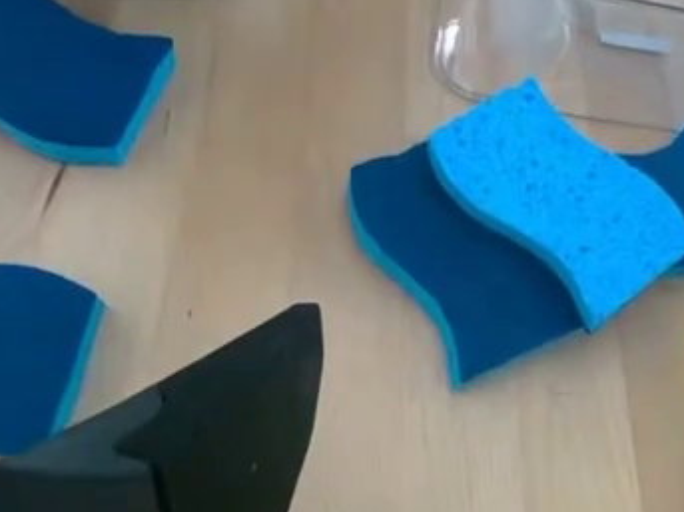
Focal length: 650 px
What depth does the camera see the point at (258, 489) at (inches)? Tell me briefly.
Depth: 3.3 inches.

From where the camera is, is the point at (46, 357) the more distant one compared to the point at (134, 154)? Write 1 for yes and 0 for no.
0

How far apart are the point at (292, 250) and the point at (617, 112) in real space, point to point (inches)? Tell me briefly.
Straight line: 7.2 inches.

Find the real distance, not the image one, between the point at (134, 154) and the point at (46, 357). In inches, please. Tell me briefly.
Straight line: 3.8 inches.

